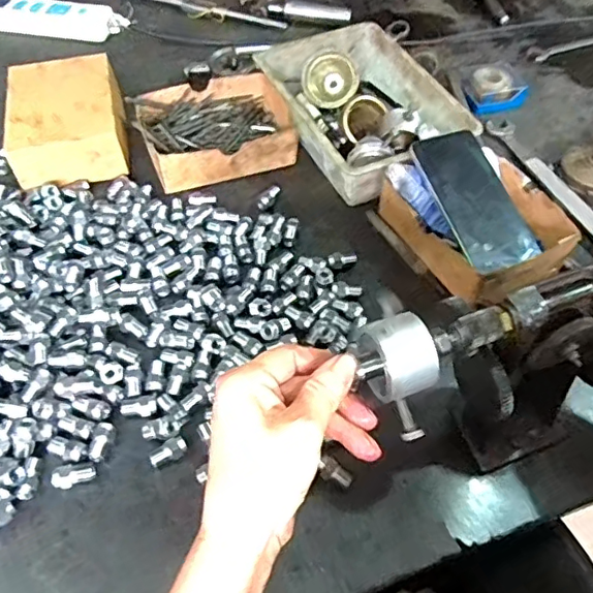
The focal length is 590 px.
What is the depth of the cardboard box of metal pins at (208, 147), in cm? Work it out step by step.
Endpoints: (145, 147), (290, 113)
Physical size ≈ 17.6 cm
Apparent size = √((290 - 145)² + (147 - 113)²) = 149 px
Depth = focal length × physical size / apparent size = 590 × 17.6 / 149 = 69.7 cm
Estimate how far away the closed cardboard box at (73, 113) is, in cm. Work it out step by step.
Endpoints: (65, 58), (65, 184)
Physical size ≈ 14.6 cm
Apparent size = 184 - 58 = 126 px
Depth = focal length × physical size / apparent size = 590 × 14.6 / 126 = 68.4 cm
